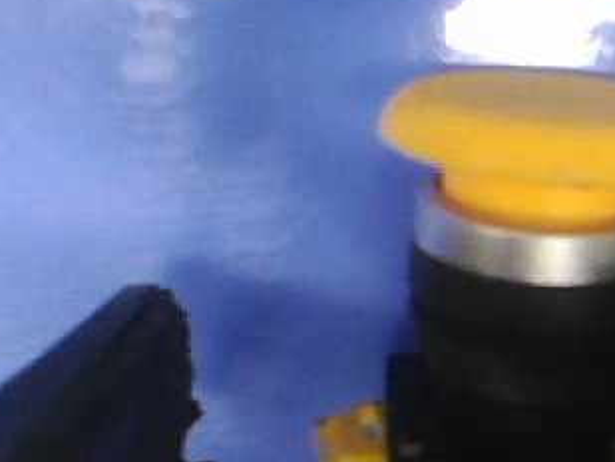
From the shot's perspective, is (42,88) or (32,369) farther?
(42,88)

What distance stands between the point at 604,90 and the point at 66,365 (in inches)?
2.76

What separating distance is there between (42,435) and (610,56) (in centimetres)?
8.7

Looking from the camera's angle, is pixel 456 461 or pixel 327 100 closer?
pixel 456 461

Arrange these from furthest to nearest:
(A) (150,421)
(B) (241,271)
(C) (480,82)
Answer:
(B) (241,271) → (C) (480,82) → (A) (150,421)

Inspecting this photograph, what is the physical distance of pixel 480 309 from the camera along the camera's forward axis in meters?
0.109

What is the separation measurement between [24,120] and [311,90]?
0.130ft

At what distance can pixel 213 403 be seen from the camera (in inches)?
4.34

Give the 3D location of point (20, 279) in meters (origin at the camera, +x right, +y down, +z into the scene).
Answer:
(-0.040, 0.006, 0.146)

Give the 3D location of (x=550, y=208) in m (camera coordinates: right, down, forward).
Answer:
(0.027, -0.002, 0.108)

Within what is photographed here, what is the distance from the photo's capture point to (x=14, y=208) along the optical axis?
0.144 metres

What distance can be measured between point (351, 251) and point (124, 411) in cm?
5.9

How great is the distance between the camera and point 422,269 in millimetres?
116

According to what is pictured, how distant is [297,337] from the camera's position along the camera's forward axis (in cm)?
14.3

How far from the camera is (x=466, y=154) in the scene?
10.9 centimetres

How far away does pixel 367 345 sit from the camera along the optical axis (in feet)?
0.468

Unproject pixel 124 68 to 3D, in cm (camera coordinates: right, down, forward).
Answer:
(-2.5, -2.2, 13.6)

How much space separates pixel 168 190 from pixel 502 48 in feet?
0.167

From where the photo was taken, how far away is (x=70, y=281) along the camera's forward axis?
0.478 feet

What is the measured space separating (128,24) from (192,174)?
0.022m

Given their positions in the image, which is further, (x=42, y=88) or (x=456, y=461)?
(x=42, y=88)

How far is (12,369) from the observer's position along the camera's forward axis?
0.489 ft

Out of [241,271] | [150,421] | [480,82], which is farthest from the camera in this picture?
[241,271]
